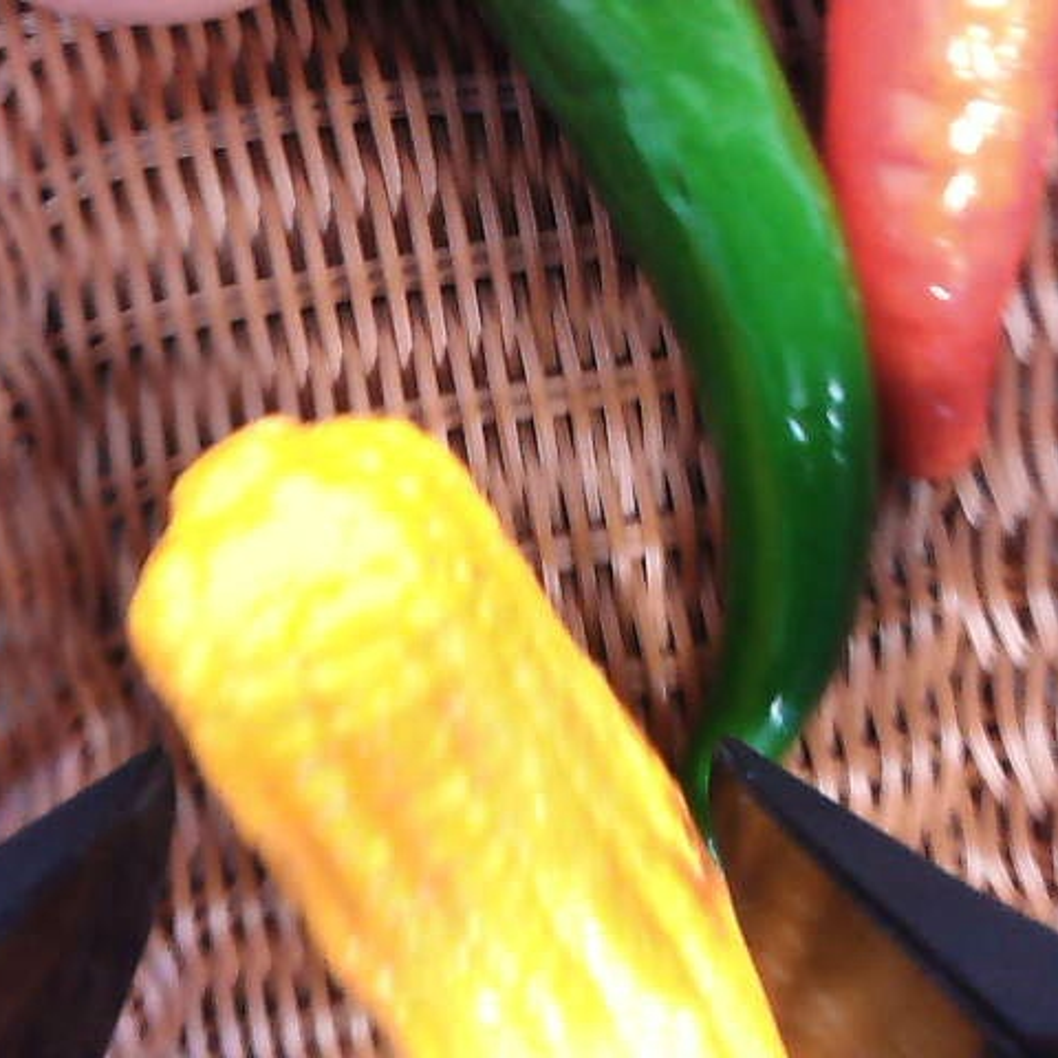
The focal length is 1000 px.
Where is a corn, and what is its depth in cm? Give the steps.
Pixel: (441, 761)
Edge pixels: (285, 894), (604, 682)
Size in pixels = √((604 - 285)² + (894 - 682)²) = 383 px
Real size ≈ 4.5 cm
Depth = focal length × real size / size in pixels = 1000 × 4.5 / 383 = 11.7 cm
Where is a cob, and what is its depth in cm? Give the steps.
Pixel: (430, 838)
Edge pixels: (285, 894), (604, 682)
Size in pixels = √((604 - 285)² + (894 - 682)²) = 383 px
Real size ≈ 4.5 cm
Depth = focal length × real size / size in pixels = 1000 × 4.5 / 383 = 11.7 cm
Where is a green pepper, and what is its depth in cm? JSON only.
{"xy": [739, 375], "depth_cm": 13.3}
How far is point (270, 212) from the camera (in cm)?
15.3
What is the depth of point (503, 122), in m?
0.15
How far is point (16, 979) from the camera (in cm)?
8.6
